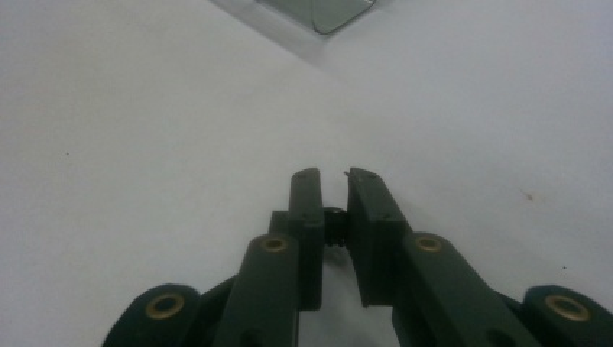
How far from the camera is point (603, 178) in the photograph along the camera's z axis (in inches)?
5.00

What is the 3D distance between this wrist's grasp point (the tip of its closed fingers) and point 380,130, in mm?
49

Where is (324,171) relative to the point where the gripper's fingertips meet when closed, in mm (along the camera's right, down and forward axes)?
(-1, -10, 21)

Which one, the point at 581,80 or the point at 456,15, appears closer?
the point at 581,80

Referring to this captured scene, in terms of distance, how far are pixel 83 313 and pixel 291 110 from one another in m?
0.115

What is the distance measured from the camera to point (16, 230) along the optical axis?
125 millimetres

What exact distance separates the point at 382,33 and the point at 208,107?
106mm

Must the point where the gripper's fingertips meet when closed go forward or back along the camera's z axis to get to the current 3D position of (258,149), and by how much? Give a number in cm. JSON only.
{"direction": "forward", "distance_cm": 2.9}

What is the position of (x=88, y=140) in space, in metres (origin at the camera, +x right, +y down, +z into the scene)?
(-0.103, -0.016, 0.148)

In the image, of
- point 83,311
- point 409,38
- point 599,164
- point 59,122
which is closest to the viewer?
point 83,311

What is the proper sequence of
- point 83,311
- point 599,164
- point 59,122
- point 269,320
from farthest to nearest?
point 59,122
point 599,164
point 83,311
point 269,320

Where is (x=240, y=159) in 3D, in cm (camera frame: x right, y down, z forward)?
(-2.8, -0.6, 13.9)

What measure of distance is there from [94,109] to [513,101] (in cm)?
20.8

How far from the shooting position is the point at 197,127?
0.149 m

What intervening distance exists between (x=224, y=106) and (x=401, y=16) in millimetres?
119

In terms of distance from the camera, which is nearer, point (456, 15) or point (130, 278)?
point (130, 278)

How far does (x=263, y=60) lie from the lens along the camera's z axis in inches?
6.76

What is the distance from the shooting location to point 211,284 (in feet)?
0.367

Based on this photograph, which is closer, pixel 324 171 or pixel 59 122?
pixel 324 171

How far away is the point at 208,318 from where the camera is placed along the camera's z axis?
62 millimetres

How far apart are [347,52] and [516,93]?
0.286 ft

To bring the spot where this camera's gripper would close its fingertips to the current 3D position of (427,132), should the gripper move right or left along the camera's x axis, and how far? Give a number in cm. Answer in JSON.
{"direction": "right", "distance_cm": 4.6}

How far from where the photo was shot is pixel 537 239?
0.378 feet

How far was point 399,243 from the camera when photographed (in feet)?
0.244

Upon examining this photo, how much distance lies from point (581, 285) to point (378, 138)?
0.294 feet

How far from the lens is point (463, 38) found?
17.5cm

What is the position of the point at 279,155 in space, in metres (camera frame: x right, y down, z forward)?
(-0.011, -0.008, 0.139)
